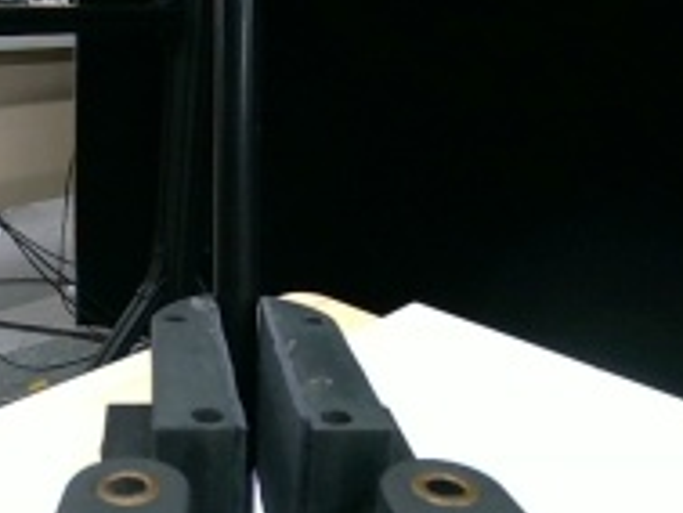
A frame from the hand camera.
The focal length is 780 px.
Query: How far does the camera sit from the spot at pixel <56, 193>?
Result: 70in
Query: Determine the additional camera distance of the spot at pixel <27, 88> over the rod near <233, 92>.
Result: 59in
Query: Is the camera more than 1in away from the spot at pixel <424, 503>? (yes/no)
Result: yes
Query: what is distance of the spot at pixel <666, 442> to the camera
Result: 18in
Query: What's the depth to the spot at pixel <258, 395>?
Result: 4in
Query: How much distance separates the camera from the spot at pixel <464, 160>?
Result: 46in
